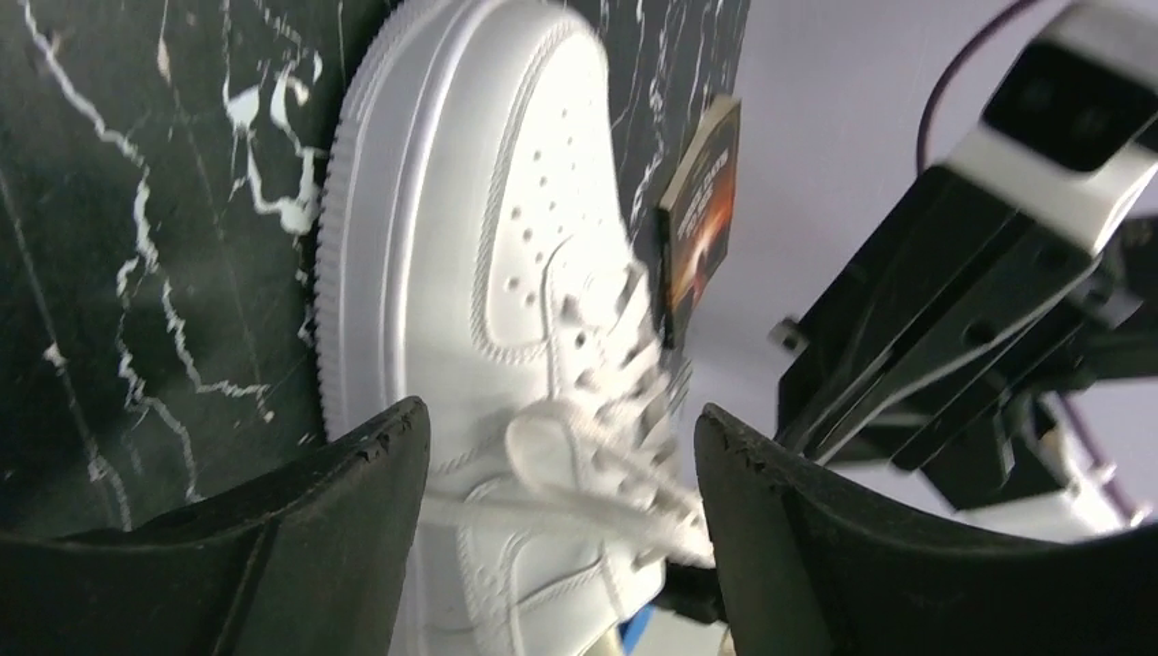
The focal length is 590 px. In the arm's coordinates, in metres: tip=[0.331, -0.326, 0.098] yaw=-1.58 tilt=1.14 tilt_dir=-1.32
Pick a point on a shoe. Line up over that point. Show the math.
Shoe: pixel (484, 304)
Spot straight below the gripper: (398, 350)
Gap right in the picture ≈ 0.018 m
Gap up in the picture ≈ 0.010 m
Picture right, in the arm's axes = (cos(yaw), sin(yaw)) = (cos(-1.58), sin(-1.58)) = (-0.009, -1.000)
Picture up, in the arm's axes = (-sin(yaw), cos(yaw)) = (1.000, -0.009)
Move = gap right × picture right + gap up × picture up = 0.018 × (-0.009, -1.000) + 0.010 × (1.000, -0.009) = (0.010, -0.018) m
New position = tip + move = (0.331, -0.326) + (0.010, -0.018) = (0.341, -0.344) m
Length of the move = √(0.010² + (-0.018)²) = 0.021 m
Lined up before moving (within 0.02 m)? 0.021 ≥ 0.02, so no
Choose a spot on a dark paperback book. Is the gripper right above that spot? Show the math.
Dark paperback book: pixel (697, 204)
Spot straight below the gripper: (398, 350)
Gap right in the picture ≈ 0.404 m
Gap up in the picture ≈ -0.122 m (measured in the arm's xy plane; from this camera angle, the point appears above the landing spot)
Picture right, in the arm's axes = (cos(yaw), sin(yaw)) = (cos(-1.58), sin(-1.58)) = (-0.009, -1.000)
Picture up, in the arm's axes = (-sin(yaw), cos(yaw)) = (1.000, -0.009)
Move = gap right × picture right + gap up × picture up = 0.404 × (-0.009, -1.000) + (-0.122) × (1.000, -0.009) = (-0.126, -0.403) m
New position = tip + move = (0.331, -0.326) + (-0.126, -0.403) = (0.205, -0.729) m
Length of the move = √((-0.126)² + (-0.403)²) = 0.422 m
Lined up (within 0.02 m)? 0.422 ≥ 0.02, so no
